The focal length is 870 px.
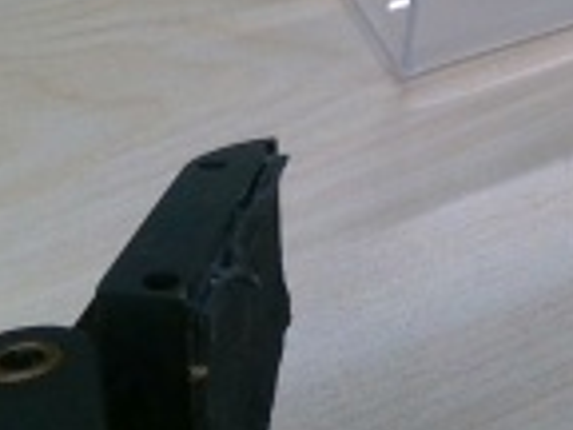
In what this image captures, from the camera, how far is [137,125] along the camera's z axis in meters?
0.191

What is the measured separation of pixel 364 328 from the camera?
163 mm

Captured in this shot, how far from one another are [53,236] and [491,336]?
8.6 cm

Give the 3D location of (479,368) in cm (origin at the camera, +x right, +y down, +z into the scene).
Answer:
(3.6, 2.8, 15.7)

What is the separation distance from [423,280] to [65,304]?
0.219ft

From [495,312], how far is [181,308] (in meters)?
0.104

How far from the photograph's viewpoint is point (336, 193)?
179mm

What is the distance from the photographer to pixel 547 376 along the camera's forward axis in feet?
0.509

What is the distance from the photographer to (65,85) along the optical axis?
19.7 cm

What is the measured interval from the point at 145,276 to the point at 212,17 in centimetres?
14.2

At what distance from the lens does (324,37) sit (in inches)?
7.99

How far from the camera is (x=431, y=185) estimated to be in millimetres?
179

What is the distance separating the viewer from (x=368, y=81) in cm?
19.6

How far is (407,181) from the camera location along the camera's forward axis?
180 mm

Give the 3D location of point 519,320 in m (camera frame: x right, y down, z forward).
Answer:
(0.044, 0.020, 0.161)

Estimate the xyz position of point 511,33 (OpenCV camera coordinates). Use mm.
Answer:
(53, -43, 196)
